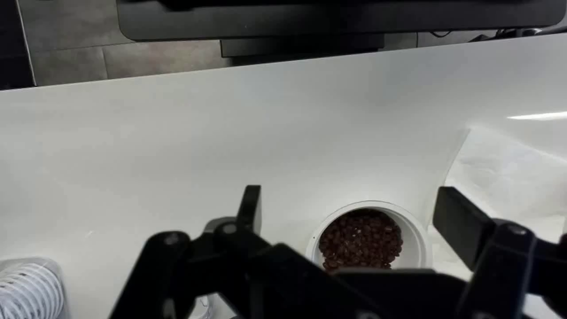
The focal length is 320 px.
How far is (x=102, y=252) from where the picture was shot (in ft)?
1.423

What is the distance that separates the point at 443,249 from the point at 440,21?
0.304m

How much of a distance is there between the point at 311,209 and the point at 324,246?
5.1 cm

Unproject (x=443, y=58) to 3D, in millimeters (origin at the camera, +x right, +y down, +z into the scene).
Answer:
(195, -127, 401)

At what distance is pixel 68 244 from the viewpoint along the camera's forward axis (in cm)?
43.1

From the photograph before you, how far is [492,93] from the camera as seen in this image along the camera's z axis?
16.06 inches

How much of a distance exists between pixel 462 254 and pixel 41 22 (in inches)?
60.88

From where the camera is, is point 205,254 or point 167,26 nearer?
point 205,254

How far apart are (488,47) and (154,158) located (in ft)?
1.439

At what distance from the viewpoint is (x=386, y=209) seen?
1.242ft

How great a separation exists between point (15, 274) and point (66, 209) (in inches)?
3.58

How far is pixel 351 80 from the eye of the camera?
403 mm

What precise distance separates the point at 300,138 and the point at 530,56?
0.987 feet

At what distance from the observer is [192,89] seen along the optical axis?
1.317ft

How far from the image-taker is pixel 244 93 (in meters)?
0.403

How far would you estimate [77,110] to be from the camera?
402mm

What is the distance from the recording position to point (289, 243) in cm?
43.6

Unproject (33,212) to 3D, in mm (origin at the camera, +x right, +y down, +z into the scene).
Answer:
(-327, 67, 423)

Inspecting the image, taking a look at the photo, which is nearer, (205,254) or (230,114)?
(205,254)

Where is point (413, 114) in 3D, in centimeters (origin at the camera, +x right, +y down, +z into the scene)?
(16.2, -5.9, 41.1)

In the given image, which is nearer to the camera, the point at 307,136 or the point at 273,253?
the point at 273,253
